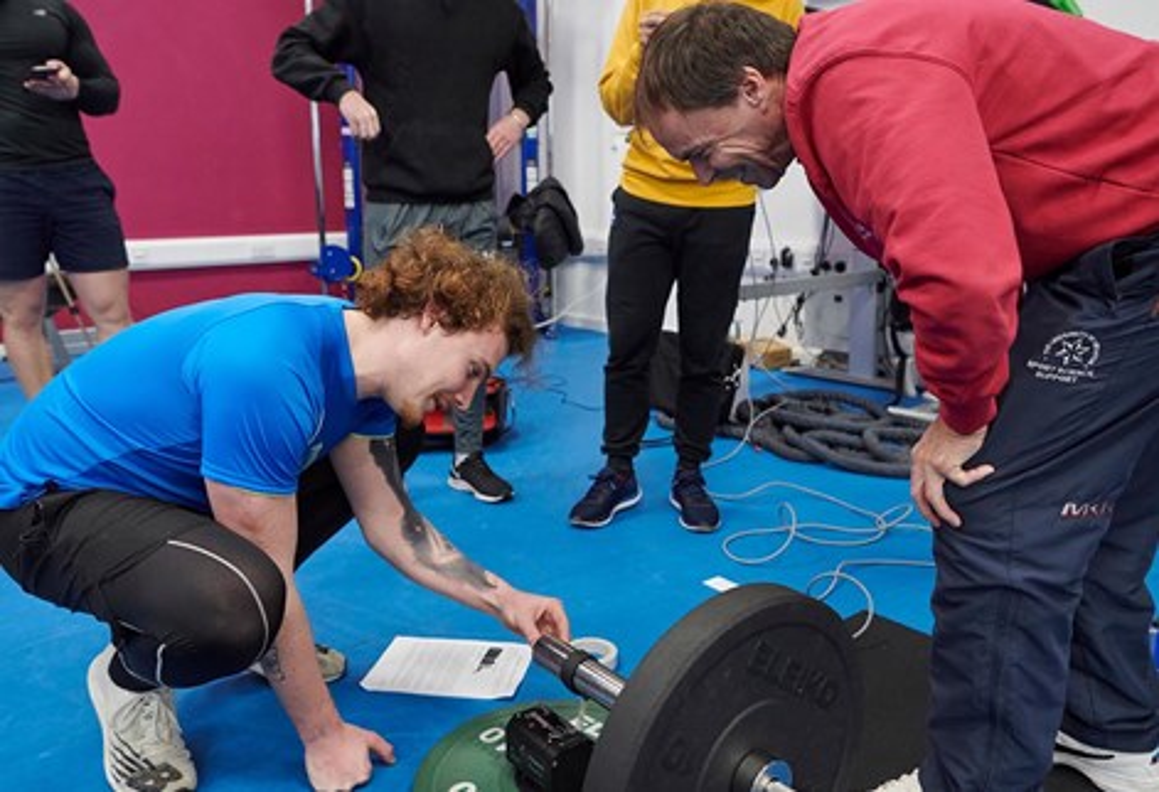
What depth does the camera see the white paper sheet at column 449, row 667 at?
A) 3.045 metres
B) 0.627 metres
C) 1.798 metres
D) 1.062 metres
A

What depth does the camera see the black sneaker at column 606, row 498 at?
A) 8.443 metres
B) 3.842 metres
B

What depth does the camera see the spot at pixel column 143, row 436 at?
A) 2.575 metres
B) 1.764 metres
A

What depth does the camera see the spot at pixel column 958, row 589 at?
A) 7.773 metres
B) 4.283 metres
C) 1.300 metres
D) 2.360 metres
D

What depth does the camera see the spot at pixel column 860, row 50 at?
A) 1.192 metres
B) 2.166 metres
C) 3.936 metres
B

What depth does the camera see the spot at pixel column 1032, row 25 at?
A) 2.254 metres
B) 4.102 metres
A

